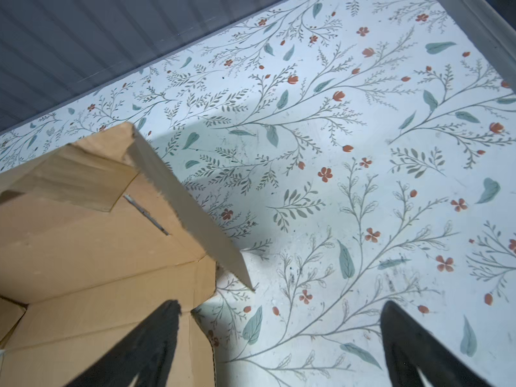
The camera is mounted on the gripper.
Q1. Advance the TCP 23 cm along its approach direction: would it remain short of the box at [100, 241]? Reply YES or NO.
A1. NO

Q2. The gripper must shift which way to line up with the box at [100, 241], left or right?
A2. left

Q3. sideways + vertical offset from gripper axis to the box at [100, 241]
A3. 18.5 cm left / 6.2 cm down

